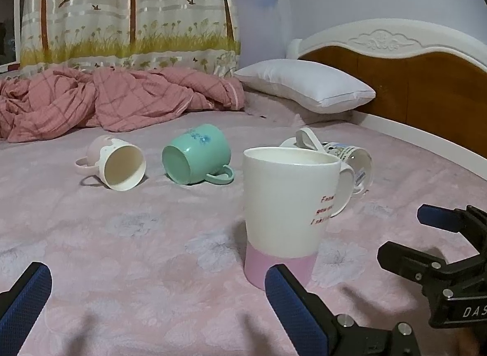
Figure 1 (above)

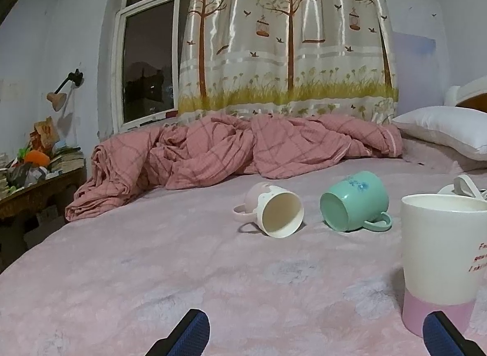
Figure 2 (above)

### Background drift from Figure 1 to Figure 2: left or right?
Right.

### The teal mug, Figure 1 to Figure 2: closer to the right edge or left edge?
Right edge.

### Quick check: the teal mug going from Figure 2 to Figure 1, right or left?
Left.

